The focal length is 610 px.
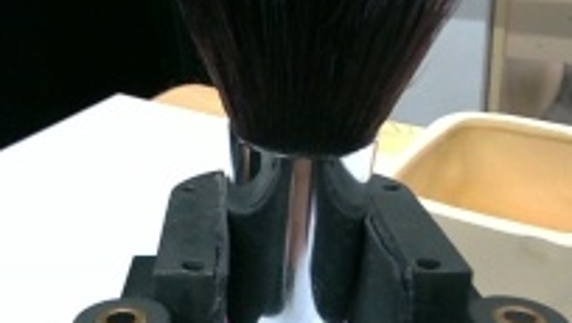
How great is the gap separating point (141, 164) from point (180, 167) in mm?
36

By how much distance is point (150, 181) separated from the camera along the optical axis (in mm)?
474

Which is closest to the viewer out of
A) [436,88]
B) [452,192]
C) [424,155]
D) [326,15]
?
[326,15]

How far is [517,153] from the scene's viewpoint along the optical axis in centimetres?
26.4

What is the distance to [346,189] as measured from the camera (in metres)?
0.09

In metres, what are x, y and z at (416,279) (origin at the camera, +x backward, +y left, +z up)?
(-0.075, -0.016, -0.014)

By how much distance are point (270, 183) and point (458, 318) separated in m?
0.03

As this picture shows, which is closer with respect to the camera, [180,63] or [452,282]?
[452,282]

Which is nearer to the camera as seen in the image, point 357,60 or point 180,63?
point 357,60

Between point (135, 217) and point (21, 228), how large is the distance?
0.09 meters

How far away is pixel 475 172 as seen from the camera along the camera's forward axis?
277 mm

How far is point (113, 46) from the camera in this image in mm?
1590

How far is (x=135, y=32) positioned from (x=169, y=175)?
1242 mm

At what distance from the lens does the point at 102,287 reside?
359mm

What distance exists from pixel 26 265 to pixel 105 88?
1286mm

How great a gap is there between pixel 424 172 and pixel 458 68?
4.393 ft

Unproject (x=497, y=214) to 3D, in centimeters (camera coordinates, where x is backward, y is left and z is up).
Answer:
(-28.1, -9.4, -2.4)

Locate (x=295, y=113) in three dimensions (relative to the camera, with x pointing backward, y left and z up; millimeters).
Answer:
(-80, -1, 6)

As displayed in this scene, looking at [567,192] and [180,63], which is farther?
[180,63]

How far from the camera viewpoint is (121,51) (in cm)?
161.3

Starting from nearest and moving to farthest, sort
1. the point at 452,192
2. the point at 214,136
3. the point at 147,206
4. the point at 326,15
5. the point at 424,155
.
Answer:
the point at 326,15
the point at 424,155
the point at 452,192
the point at 147,206
the point at 214,136

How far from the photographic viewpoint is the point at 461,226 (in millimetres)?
203

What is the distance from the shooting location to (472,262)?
205 mm
